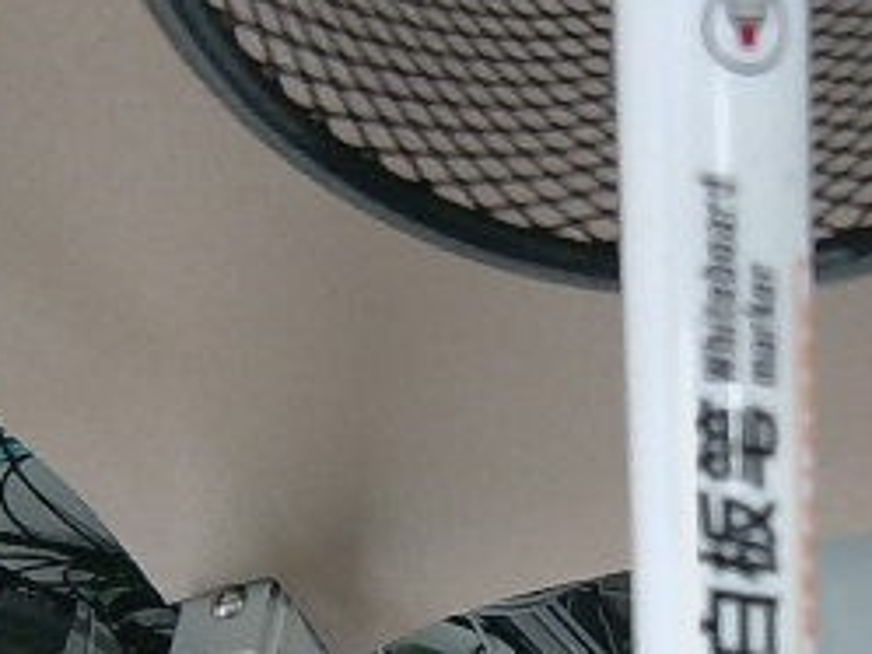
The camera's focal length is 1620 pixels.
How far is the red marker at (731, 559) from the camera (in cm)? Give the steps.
Physical size ≈ 1.2 cm
Endpoints: (640, 561), (812, 558)
Size in the image = √((812 - 640)² + (561 - 558)²) = 172 px
Distance = focal length · physical size / size in the image = 1620 · 1.2 / 172 = 11.3 cm
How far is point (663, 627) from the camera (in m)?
0.118
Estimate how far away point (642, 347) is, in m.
0.115
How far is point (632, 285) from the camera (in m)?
0.114
